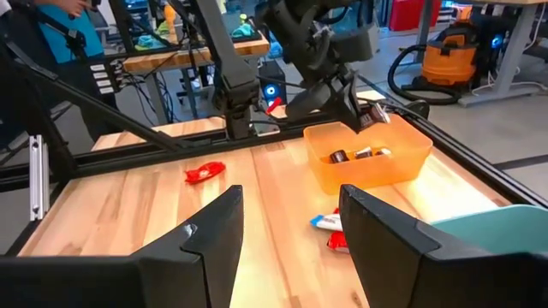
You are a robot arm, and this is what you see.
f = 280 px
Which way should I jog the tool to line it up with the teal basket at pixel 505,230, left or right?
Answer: right
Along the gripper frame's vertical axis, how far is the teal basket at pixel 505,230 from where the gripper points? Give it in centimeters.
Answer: Move the gripper 13.1 centimeters down.
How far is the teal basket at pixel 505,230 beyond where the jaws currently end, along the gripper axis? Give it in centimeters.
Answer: Estimated 15.6 centimeters.
